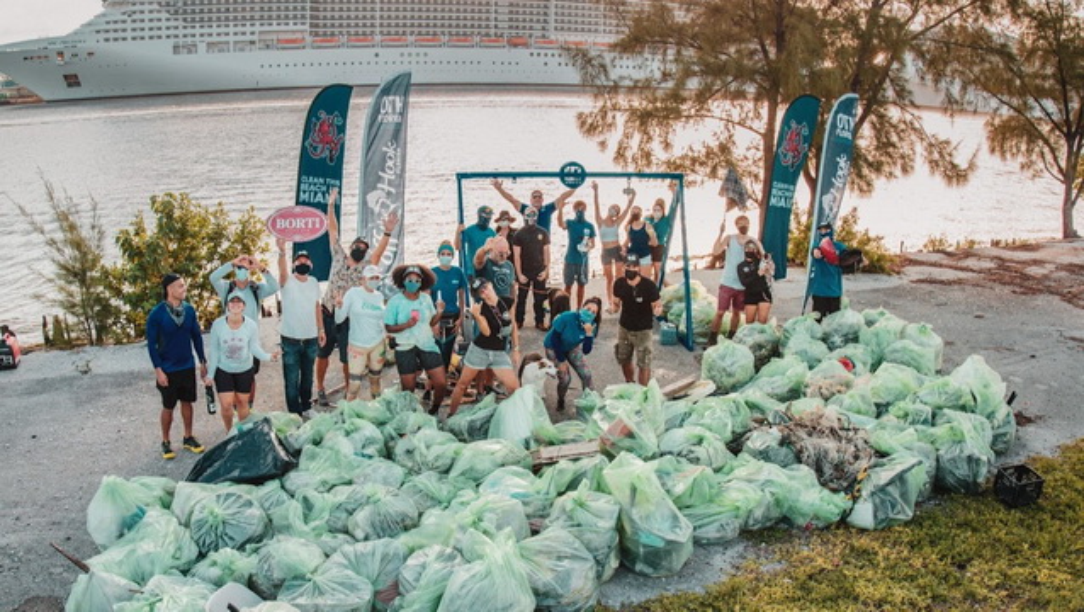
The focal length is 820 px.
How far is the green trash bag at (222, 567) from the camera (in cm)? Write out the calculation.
Opposite edges: (191, 567), (254, 567)
Physical size ≈ 34.2 cm
Size in pixels = 254 - 191 = 63 px
Distance from the camera = focal length · physical size / size in pixels = 820 · 34.2 / 63 = 445.1 cm
